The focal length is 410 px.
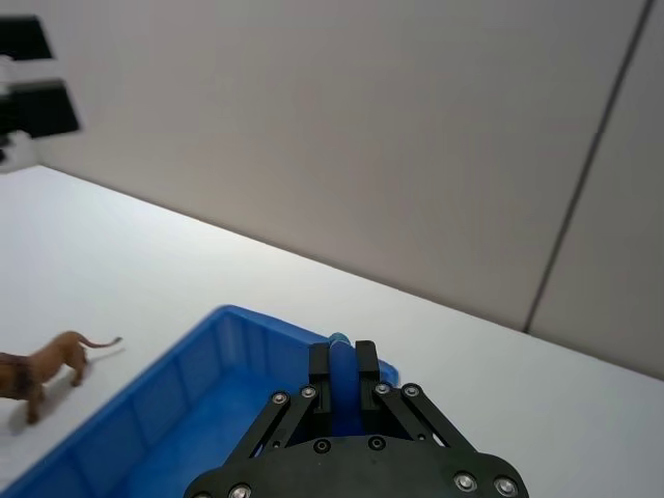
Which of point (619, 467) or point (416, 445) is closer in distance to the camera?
point (416, 445)

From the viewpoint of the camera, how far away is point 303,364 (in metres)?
0.36

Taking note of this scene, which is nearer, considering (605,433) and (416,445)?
(416,445)

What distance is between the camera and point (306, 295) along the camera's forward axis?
0.52m

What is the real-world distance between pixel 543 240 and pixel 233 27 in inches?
16.99

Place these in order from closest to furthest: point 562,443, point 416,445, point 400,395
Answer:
point 416,445, point 400,395, point 562,443

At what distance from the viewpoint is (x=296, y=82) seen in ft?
1.59

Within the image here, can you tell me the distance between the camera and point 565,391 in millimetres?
399

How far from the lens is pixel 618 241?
38.3cm

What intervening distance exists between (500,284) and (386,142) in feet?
0.68

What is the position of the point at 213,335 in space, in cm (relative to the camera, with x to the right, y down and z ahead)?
(-10.8, 7.9, 37.3)

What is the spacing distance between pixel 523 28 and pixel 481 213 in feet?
0.58

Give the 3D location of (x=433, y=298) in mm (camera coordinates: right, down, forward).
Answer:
(130, 62, 520)

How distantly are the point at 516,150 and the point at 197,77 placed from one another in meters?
0.42

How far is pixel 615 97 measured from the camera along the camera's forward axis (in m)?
0.34

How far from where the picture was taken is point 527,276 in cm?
44.4

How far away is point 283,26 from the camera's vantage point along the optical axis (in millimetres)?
461

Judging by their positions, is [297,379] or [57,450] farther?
[297,379]

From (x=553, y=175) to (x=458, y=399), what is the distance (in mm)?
233

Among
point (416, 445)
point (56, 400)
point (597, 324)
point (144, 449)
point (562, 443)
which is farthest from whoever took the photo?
point (597, 324)

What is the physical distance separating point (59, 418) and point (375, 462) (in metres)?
0.38

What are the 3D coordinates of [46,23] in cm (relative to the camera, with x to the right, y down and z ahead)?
(-45.9, -36.5, 65.4)

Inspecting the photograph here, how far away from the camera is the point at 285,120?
0.52 m
